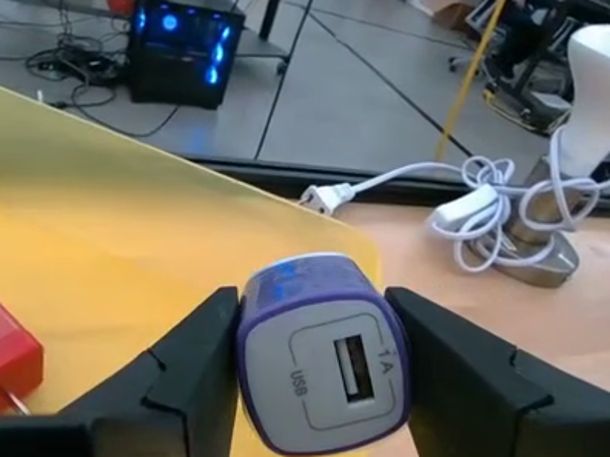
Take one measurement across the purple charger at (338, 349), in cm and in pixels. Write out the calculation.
Physical size ≈ 2.8 cm
Edge pixels: (238, 370), (404, 337)
Size in the image = √((404 − 238)² + (370 − 337)²) = 169 px
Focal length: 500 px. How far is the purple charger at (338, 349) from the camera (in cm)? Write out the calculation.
Distance from the camera = focal length × physical size / size in the image = 500 × 2.8 / 169 = 8.3 cm
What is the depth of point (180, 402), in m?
0.061
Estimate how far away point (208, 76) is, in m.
2.394
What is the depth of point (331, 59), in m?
3.775
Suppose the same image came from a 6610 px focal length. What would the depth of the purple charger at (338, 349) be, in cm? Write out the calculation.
Distance from the camera = focal length × physical size / size in the image = 6610 × 2.8 / 169 = 109.5 cm
